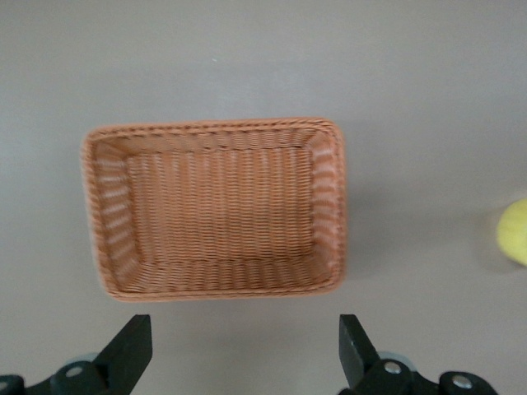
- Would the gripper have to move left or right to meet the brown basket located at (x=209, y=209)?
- Left
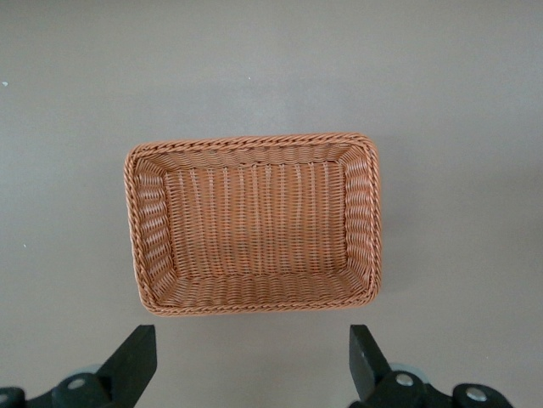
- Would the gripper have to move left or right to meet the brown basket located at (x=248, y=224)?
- Left
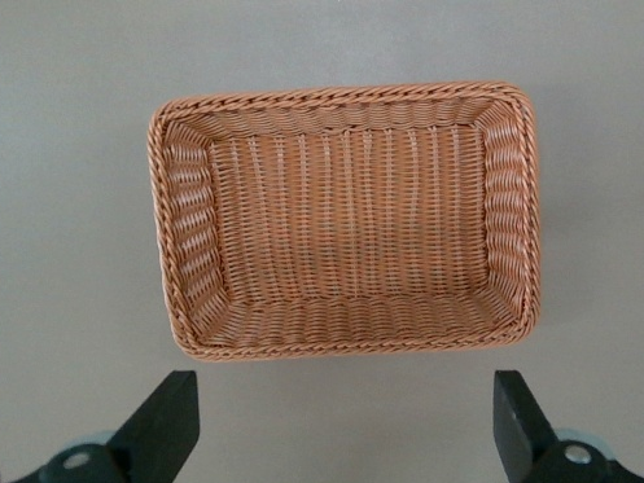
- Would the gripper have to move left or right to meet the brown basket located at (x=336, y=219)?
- Left
